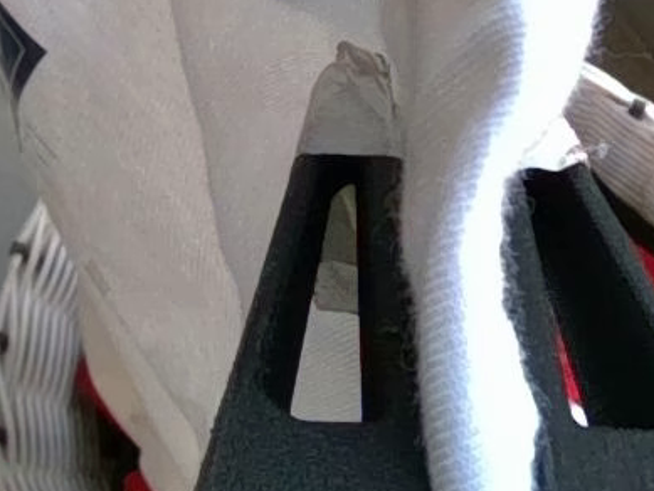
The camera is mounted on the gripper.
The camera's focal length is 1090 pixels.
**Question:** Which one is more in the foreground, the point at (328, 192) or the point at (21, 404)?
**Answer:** point at (328, 192)

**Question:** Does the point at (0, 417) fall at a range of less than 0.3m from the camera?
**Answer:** no

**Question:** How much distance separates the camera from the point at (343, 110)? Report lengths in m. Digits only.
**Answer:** 0.109

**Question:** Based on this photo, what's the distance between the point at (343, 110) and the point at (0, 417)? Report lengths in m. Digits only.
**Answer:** 0.436

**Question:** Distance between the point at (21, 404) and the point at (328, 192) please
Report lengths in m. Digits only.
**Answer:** 0.452

